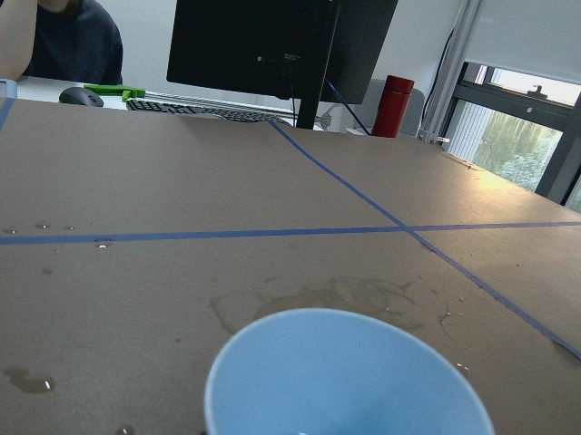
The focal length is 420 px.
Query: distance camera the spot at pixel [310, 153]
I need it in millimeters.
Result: 658 millimeters
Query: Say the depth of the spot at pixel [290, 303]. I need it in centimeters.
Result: 29.2 centimeters
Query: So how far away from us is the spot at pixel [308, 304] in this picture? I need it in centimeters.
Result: 29.5 centimeters
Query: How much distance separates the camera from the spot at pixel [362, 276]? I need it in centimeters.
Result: 34.7 centimeters
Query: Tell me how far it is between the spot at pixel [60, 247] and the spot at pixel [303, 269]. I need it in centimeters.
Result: 17.9 centimeters
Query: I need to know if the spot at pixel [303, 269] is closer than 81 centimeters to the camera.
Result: yes
